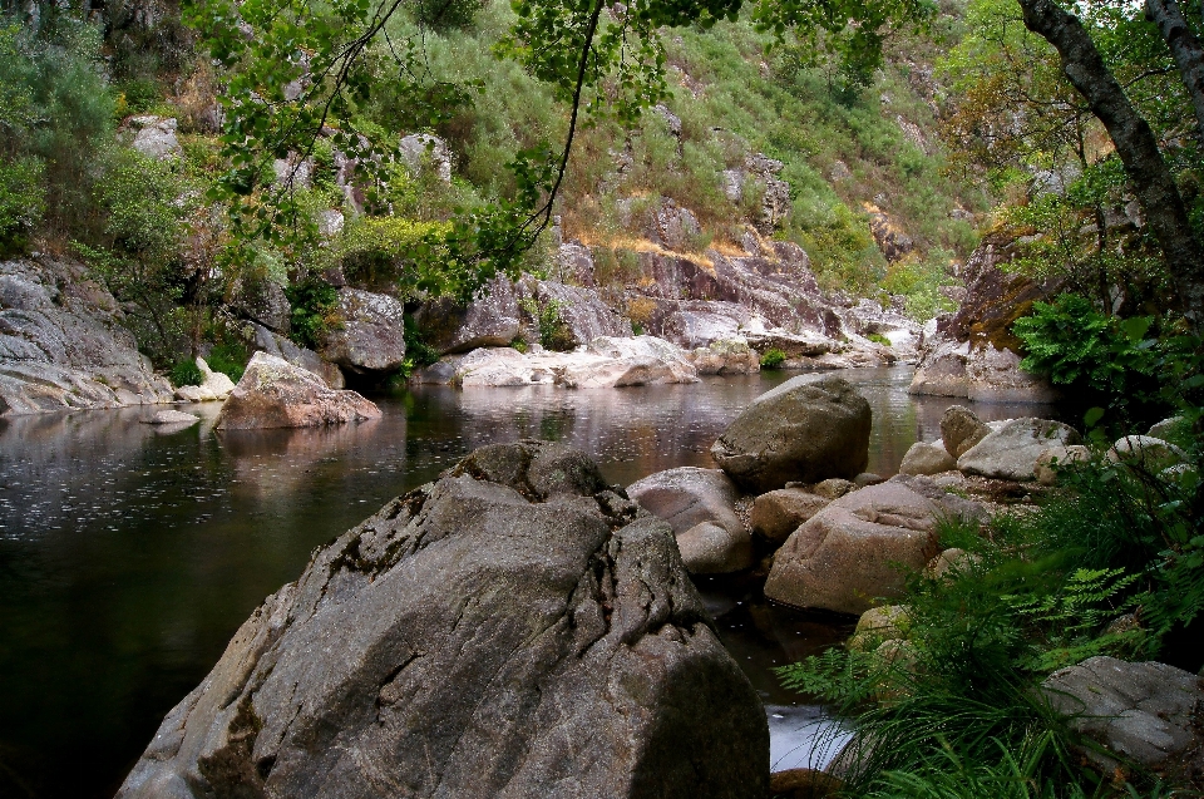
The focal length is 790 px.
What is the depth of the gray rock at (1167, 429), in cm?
675.4
